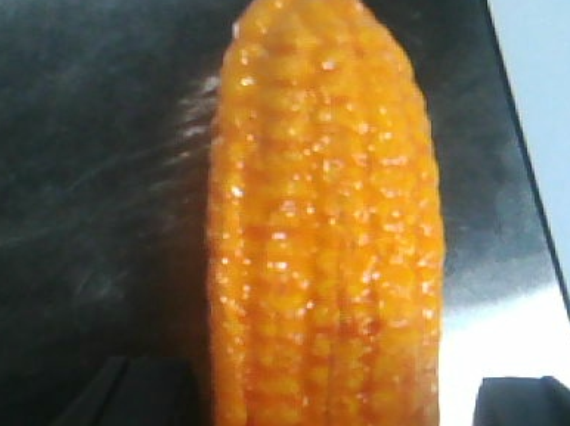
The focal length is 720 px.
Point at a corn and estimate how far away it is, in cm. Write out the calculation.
Position in the image: (328, 242)
Endpoints: (210, 304), (439, 307)
Apparent span = √((439 − 210)² + (307 − 304)²) = 229 px
Actual span ≈ 3.5 cm
Distance from the camera = focal length × actual span ÷ apparent span = 720 × 3.5 ÷ 229 = 11.0 cm
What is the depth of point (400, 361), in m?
0.11
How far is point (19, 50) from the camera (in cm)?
12.9
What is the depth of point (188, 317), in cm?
13.7
